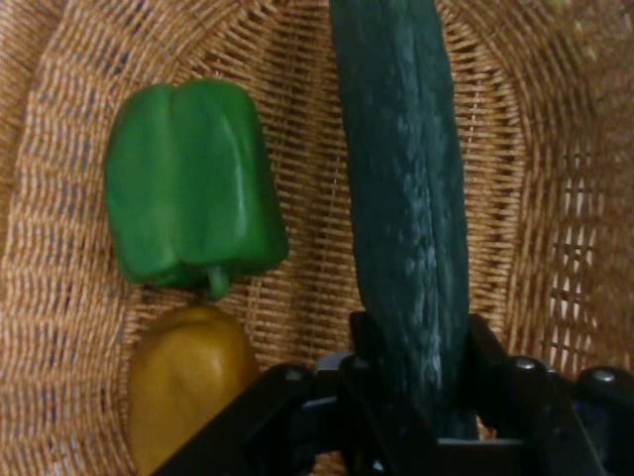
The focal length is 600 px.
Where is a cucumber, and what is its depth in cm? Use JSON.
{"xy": [401, 189], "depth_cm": 15.2}
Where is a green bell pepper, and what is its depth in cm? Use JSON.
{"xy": [190, 189], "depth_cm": 22.6}
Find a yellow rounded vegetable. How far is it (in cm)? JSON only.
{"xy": [189, 381], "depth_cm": 23.2}
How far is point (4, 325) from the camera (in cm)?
25.5
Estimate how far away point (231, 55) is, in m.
0.293
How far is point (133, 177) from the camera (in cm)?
23.1
